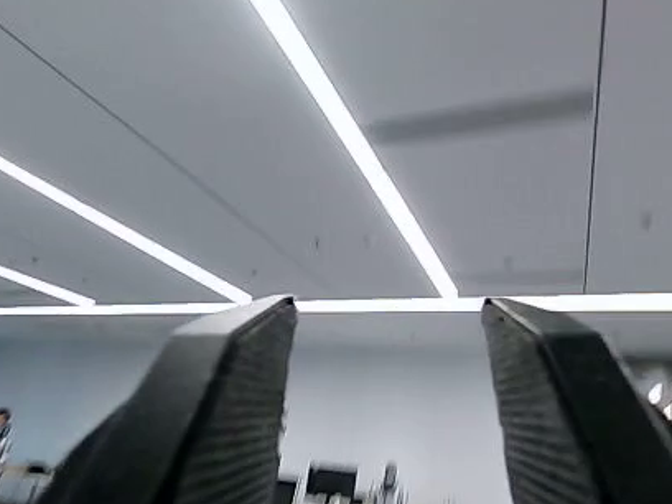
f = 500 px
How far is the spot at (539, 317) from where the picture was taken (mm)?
Depth: 74 millimetres.

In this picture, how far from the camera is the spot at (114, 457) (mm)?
Roughly 63 millimetres.

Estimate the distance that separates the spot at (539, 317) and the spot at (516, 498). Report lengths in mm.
approx 30 millimetres

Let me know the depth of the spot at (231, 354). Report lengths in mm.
I'd estimate 73 millimetres.

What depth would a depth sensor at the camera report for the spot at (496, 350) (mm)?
It's 84 millimetres away.

